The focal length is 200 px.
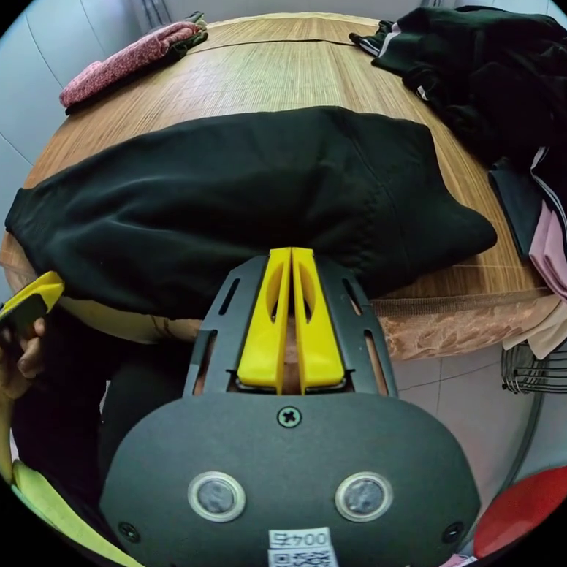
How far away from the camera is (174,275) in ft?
0.516

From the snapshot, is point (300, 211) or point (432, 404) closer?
point (300, 211)

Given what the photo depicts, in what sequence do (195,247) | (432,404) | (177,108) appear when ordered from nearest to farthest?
(195,247)
(177,108)
(432,404)

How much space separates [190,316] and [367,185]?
0.205 metres

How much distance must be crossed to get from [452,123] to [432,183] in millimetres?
263

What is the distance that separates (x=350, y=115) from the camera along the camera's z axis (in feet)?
0.641

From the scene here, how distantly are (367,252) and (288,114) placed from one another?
0.675ft

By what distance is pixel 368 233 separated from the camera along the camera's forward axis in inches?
6.48

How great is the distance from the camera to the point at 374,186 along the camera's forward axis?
169 mm

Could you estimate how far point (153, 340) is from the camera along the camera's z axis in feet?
0.781

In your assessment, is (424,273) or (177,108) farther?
(177,108)

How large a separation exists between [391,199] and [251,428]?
0.663ft

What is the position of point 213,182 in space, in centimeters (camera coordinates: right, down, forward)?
(-6.9, -9.6, 17.6)

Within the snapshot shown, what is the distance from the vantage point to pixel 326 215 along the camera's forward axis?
16.8cm

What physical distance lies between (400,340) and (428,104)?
50.0cm

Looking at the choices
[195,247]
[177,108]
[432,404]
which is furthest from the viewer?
[432,404]

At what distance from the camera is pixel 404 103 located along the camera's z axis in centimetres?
27.2

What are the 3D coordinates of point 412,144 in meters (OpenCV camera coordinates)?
(0.162, -0.172, 0.186)

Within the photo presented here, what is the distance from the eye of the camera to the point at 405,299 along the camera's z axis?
189 millimetres

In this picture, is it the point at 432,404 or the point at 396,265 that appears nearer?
the point at 396,265

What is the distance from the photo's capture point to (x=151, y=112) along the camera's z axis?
0.317 meters

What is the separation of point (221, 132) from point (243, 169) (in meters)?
0.094

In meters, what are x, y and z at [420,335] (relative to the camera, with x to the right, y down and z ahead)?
(0.159, 0.065, 0.204)
